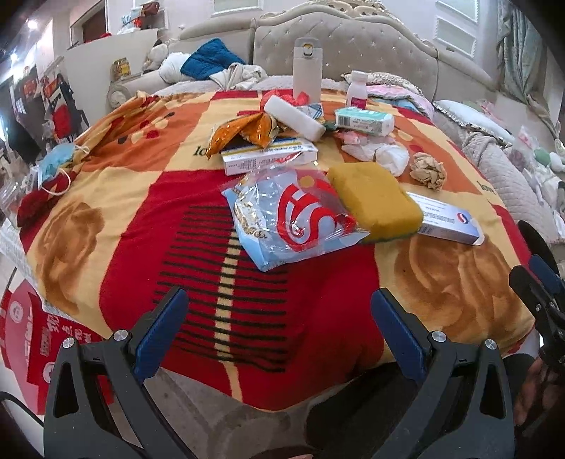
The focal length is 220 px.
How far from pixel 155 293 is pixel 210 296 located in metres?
0.051

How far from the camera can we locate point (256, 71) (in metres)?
1.109

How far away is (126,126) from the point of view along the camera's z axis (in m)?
0.387

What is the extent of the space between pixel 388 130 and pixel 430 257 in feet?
0.587

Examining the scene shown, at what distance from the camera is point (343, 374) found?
0.124m

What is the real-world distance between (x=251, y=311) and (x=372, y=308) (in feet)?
0.279

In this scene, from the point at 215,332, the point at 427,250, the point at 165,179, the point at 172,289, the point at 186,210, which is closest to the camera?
the point at 172,289

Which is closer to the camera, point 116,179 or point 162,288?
point 162,288

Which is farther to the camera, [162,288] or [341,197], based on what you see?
[341,197]

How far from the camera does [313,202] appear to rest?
155 millimetres

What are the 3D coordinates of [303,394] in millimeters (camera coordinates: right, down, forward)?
(18, 115, 121)

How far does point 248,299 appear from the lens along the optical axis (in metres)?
0.156

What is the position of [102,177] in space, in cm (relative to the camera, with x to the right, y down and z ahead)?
(-28.9, -8.8, 26.1)

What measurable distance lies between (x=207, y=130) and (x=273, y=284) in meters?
0.324

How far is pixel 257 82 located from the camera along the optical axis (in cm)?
113.3

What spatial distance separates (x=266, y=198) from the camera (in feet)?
0.543

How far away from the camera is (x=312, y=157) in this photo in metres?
0.275

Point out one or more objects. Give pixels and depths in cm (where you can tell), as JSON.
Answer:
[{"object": "yellow sponge", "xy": [376, 203], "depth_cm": 16.7}, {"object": "clear plastic bag", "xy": [290, 219]}]
